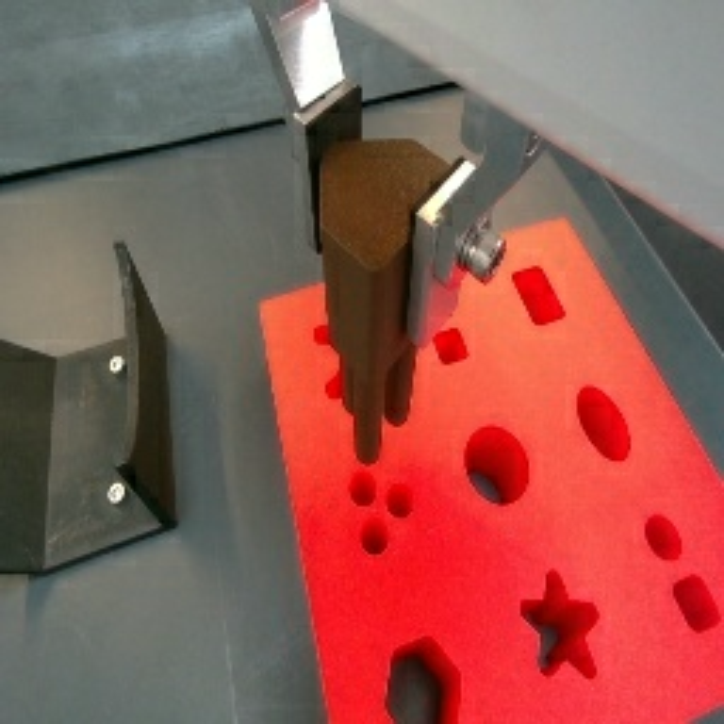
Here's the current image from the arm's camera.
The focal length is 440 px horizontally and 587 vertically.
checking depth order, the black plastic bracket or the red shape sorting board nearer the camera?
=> The red shape sorting board
